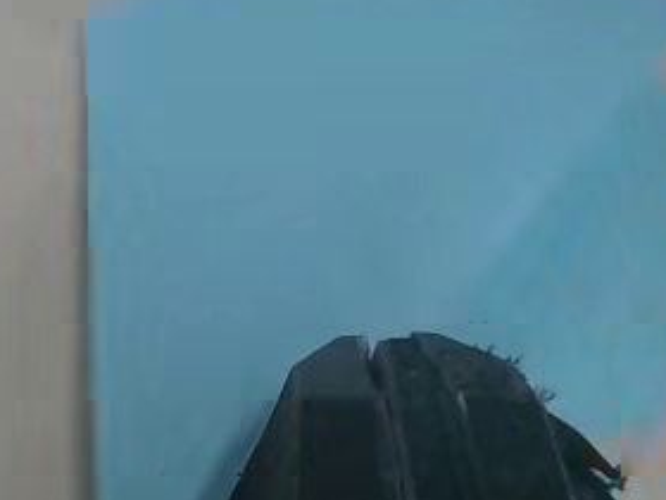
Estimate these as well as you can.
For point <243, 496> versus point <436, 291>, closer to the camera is point <243, 496>.
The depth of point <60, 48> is 14.5 cm.
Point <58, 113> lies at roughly 13.5 cm from the camera.
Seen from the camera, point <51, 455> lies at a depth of 10.3 cm.
